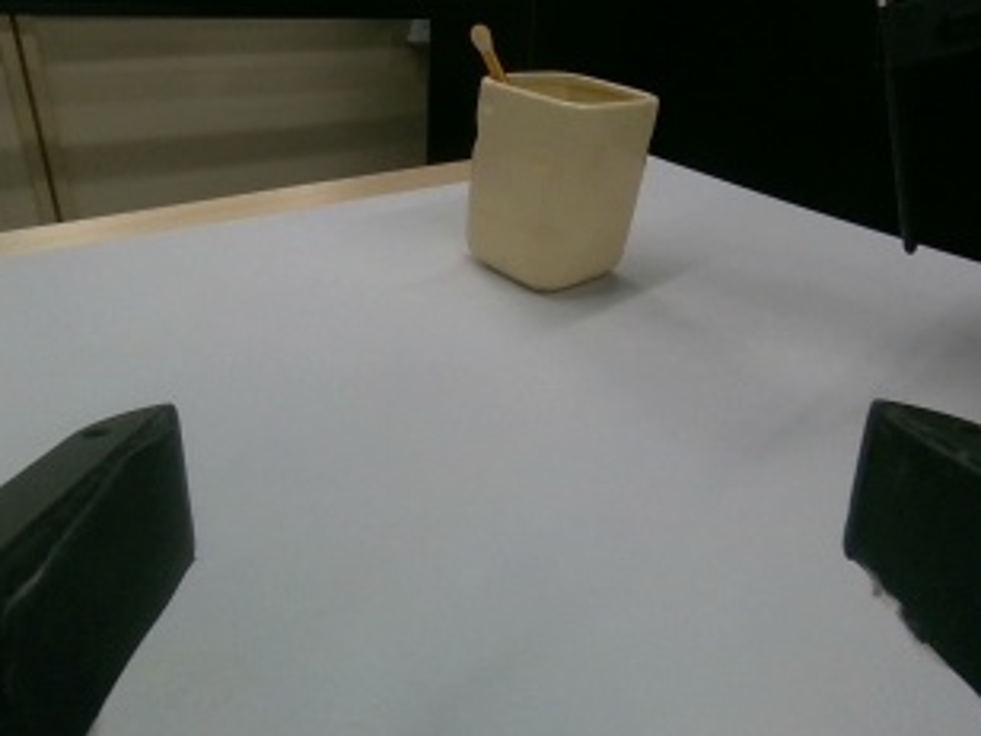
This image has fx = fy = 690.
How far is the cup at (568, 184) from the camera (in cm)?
40.7
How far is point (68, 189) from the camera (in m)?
1.406
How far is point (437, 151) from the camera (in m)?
1.562
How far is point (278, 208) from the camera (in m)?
0.552
